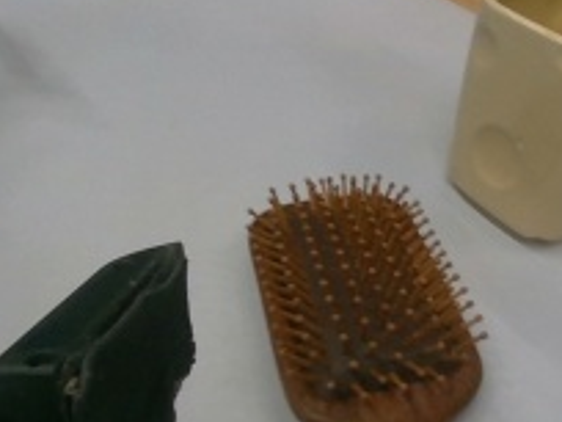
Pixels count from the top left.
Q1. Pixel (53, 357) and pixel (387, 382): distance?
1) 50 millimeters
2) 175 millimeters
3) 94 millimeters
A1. 2) 175 millimeters

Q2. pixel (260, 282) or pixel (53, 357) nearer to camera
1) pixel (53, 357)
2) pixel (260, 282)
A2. 1) pixel (53, 357)

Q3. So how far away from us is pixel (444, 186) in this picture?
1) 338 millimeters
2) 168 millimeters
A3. 1) 338 millimeters

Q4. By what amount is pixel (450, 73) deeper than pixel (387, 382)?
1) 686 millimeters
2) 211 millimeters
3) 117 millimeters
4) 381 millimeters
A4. 2) 211 millimeters

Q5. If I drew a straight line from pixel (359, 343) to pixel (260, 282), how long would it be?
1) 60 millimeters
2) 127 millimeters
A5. 1) 60 millimeters

